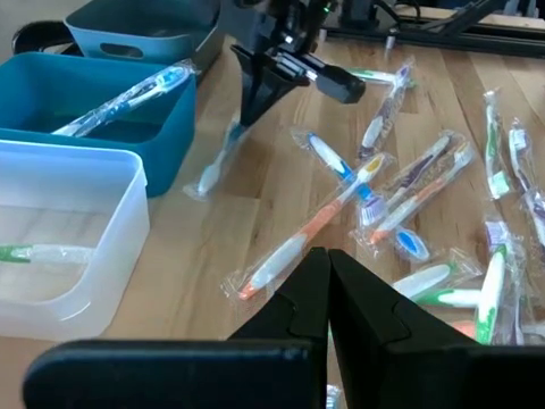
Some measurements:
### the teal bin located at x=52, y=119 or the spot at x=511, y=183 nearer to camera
spot at x=511, y=183

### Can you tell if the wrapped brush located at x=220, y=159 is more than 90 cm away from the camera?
No

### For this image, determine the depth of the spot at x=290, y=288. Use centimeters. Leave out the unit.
7.8

